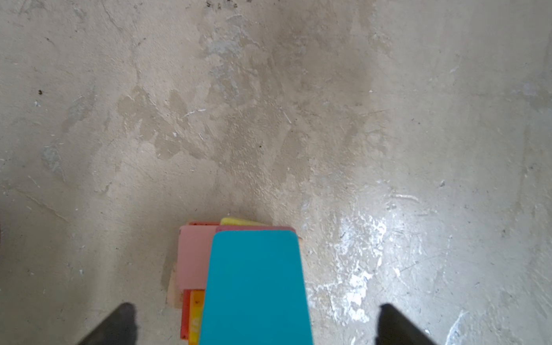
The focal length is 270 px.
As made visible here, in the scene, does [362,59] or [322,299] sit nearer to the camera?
[322,299]

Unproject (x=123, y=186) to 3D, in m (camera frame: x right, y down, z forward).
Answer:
(-0.108, 0.009, 0.180)

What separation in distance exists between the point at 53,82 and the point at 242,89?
0.468 feet

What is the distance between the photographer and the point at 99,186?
0.588 ft

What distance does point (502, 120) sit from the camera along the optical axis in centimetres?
20.5

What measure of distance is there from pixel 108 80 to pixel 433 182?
0.806 feet

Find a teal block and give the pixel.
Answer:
[254, 314]

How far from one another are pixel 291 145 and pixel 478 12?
17.6cm

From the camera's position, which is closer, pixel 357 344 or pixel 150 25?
pixel 357 344

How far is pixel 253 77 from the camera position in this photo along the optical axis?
197mm

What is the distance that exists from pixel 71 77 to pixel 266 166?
16.1cm

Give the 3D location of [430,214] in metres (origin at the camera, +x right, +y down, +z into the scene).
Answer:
(0.105, 0.027, 0.192)

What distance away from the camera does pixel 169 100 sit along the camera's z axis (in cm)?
19.1

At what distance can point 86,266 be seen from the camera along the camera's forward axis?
0.172 m

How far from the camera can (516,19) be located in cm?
21.7

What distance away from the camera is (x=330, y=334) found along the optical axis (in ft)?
0.579

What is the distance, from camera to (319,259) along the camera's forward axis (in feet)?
0.599
